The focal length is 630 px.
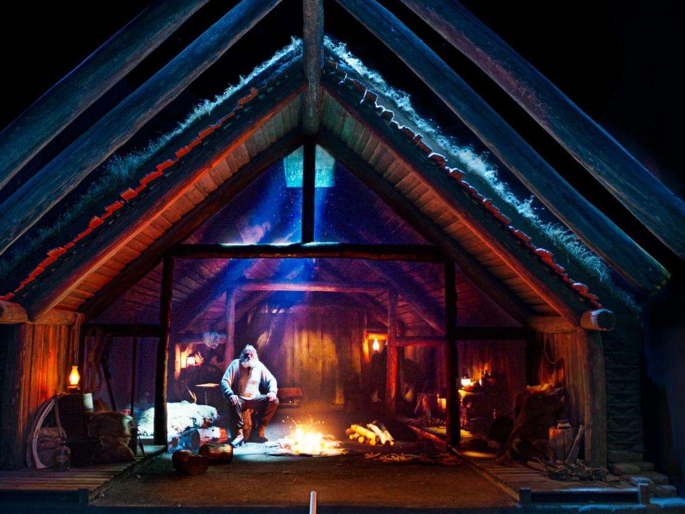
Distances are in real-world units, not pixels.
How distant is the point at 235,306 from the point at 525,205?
27.5 ft

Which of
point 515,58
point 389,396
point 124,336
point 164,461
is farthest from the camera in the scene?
point 389,396

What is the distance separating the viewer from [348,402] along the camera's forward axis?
15209mm

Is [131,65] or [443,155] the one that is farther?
[443,155]

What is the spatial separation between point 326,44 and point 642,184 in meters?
3.40

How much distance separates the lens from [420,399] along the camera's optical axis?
1278 cm

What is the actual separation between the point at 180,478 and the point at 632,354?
518 centimetres

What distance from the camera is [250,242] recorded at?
38.0ft

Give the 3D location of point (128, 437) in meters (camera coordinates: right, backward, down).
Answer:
(-2.60, -7.77, 2.18)

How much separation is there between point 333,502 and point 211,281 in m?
7.32

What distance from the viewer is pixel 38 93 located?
638 cm

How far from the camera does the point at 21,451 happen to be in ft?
22.4

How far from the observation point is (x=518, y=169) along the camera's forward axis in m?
5.76

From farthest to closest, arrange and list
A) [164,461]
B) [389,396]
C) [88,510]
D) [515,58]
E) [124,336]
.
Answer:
[389,396], [124,336], [164,461], [88,510], [515,58]

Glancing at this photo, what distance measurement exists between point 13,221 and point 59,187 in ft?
1.67

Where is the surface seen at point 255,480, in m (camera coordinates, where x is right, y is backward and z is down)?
(-0.98, -7.22, 2.51)

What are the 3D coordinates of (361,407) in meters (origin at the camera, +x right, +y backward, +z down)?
(0.44, -15.00, 3.51)

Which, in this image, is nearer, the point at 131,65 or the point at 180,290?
the point at 131,65

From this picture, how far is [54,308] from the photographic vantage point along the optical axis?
7351mm

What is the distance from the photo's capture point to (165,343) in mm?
8795

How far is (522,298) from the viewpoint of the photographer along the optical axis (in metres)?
8.42

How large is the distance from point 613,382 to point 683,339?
38.8 inches
